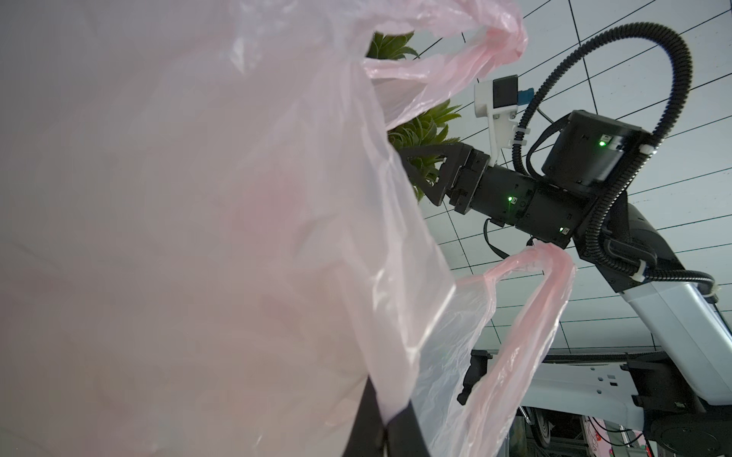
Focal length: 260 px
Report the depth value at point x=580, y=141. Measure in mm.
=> Maybe 225 millimetres.
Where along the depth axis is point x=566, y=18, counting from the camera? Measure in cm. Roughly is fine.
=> It's roughly 44 centimetres from the lens.
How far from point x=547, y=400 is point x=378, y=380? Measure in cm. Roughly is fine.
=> My estimate is 46 centimetres.
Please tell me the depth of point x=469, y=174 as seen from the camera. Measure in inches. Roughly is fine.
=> Close to 11 inches.
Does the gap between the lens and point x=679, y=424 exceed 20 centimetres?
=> Yes
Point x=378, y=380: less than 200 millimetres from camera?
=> Yes
